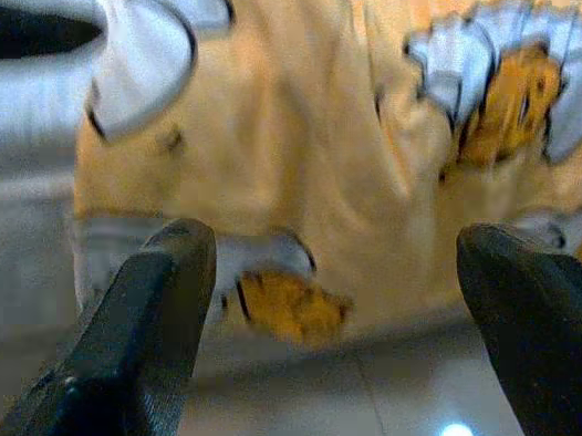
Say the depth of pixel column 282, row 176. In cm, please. 40.3 cm
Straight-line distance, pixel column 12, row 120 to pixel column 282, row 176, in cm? 22.1 cm
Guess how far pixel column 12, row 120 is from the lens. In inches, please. 14.2 in
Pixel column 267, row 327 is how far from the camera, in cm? 53.4 cm
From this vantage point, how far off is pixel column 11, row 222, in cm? 40.6 cm
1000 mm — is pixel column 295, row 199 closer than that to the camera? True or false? True
